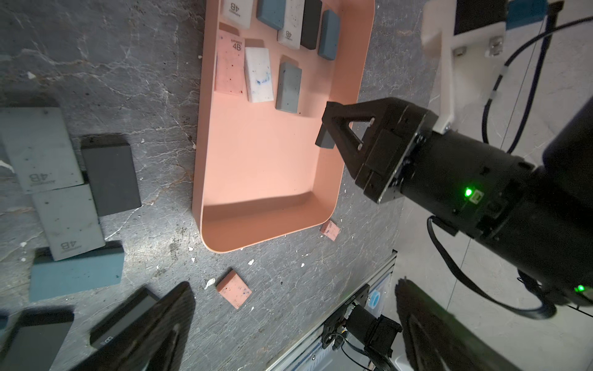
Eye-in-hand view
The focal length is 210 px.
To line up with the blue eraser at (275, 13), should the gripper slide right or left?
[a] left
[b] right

[a]

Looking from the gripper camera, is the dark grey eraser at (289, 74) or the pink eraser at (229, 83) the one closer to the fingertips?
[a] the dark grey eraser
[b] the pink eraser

[b]

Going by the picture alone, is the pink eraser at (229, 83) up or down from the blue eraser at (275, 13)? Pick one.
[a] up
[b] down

[b]

